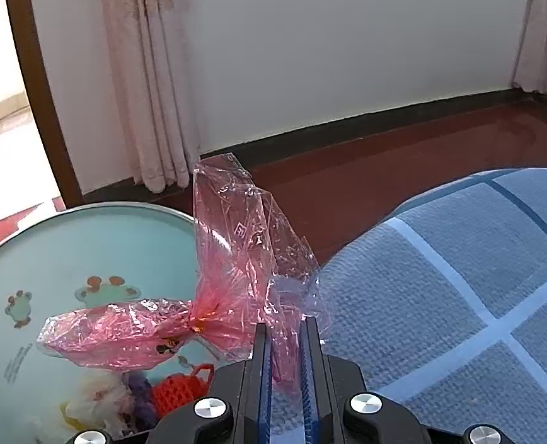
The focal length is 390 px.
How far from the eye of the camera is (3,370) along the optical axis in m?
0.24

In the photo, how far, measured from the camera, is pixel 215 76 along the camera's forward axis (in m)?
1.18

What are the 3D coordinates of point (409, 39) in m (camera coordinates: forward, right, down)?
(1.466, 0.577, -0.788)

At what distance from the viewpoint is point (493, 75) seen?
1893mm

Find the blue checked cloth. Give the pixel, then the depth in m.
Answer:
[474, 313], 0.188 m

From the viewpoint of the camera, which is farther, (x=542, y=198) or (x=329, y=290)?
(x=542, y=198)

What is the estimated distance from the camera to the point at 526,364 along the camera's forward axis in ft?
0.54

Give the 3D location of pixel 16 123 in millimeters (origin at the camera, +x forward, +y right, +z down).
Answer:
(2075, -1671, -652)

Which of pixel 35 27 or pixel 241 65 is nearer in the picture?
pixel 35 27

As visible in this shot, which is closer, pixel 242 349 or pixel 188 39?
pixel 242 349

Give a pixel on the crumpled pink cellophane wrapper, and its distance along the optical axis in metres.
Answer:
(222, 307), 0.140 metres

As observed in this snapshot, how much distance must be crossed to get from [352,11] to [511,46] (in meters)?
1.26

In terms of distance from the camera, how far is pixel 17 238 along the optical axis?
25.7cm

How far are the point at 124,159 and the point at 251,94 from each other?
0.48 metres

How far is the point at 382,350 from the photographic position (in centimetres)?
17.2

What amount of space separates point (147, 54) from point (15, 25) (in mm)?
396

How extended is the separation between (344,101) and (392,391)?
4.882 ft

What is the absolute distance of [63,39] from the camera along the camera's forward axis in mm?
860

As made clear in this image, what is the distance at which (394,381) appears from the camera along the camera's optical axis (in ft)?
0.52
